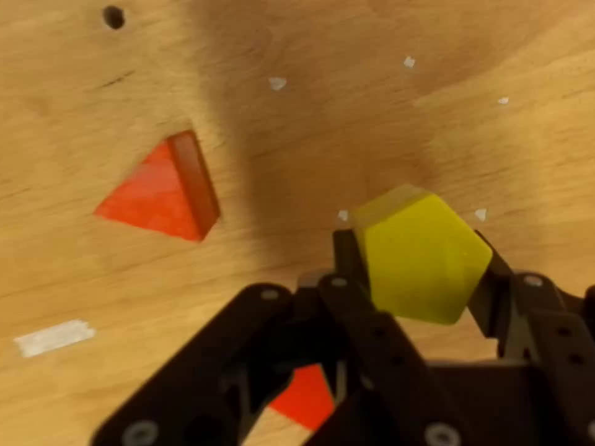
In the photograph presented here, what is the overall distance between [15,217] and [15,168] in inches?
1.05

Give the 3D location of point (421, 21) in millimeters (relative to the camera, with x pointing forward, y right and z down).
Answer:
(224, 62, -101)

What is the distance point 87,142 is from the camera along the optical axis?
0.243m

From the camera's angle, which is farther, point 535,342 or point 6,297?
point 6,297

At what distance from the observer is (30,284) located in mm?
266

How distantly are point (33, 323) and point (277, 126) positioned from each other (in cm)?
18.0

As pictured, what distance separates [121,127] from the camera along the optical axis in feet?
0.791

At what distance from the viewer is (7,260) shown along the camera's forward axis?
0.263 metres

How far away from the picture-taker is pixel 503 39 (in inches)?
8.84

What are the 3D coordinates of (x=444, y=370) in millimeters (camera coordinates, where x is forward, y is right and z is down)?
(91, 30, 30)

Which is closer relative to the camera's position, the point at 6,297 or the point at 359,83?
the point at 359,83

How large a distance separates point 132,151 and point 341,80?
0.114m

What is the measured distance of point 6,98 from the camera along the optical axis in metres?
0.238

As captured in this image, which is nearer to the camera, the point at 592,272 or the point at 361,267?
the point at 361,267

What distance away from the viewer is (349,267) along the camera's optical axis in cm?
13.7

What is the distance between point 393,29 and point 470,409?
19.5cm

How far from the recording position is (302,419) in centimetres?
22.0
